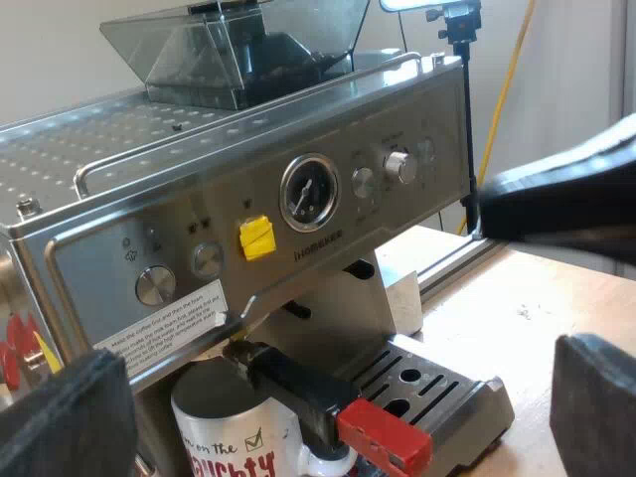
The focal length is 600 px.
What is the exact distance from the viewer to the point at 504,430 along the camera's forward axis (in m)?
0.534

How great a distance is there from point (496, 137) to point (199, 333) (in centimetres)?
138.5

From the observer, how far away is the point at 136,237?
27.4 centimetres

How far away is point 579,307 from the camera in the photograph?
27.23 inches

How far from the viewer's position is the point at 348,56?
0.441m

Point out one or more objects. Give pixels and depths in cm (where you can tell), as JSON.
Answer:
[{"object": "bean hopper", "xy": [239, 45], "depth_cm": 38.0}, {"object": "white mug", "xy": [231, 442], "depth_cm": 38.8}, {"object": "drip tray", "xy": [452, 393], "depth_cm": 50.9}, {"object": "black stand pole", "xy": [467, 119]}]

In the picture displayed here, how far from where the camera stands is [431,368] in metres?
0.543

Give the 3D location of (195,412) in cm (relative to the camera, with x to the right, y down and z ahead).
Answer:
(-8.5, 10.3, 39.2)

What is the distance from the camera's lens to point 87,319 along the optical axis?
26.7cm

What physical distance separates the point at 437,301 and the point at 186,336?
492 mm

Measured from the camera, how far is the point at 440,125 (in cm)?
41.7

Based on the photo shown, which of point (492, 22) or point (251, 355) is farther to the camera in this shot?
point (492, 22)

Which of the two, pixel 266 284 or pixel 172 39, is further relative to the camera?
pixel 172 39

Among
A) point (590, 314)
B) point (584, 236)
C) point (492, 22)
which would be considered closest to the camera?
point (584, 236)

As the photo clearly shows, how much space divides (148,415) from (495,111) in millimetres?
1288

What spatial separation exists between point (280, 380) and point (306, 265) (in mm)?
68

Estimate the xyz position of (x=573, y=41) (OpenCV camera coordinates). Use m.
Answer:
(0.536, -0.460, 1.315)

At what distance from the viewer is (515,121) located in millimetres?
1499
